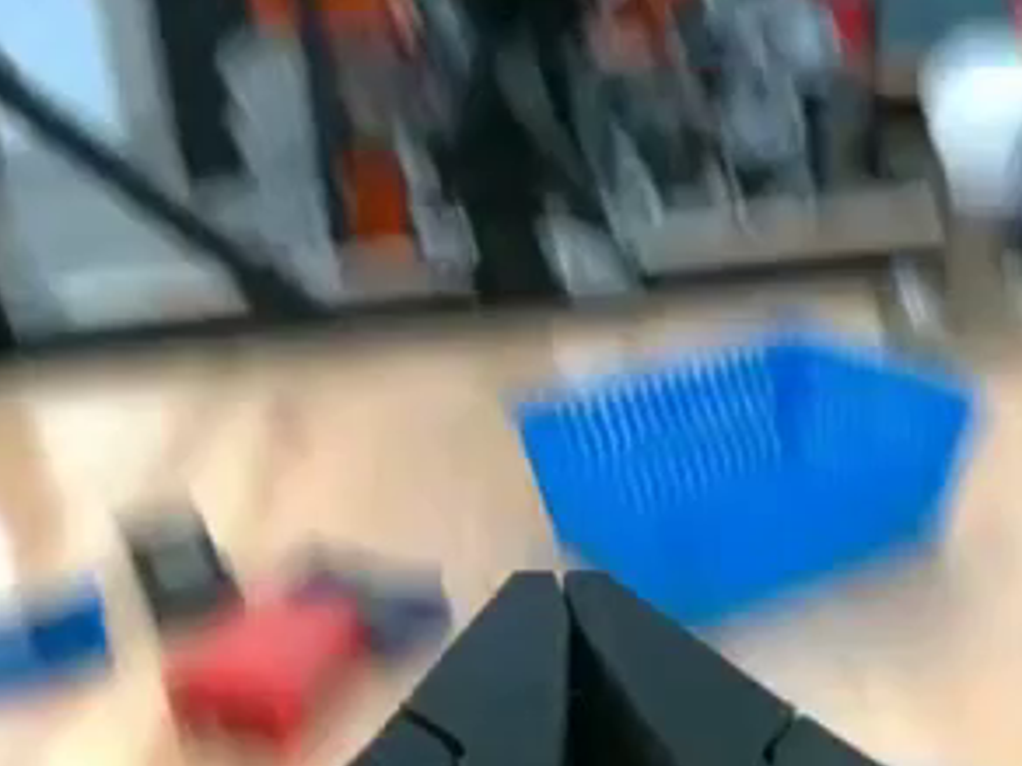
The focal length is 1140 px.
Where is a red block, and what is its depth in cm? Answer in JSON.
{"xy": [267, 662], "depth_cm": 35.6}
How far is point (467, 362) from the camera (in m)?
0.66
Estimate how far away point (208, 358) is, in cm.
71.8
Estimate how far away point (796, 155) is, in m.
2.17
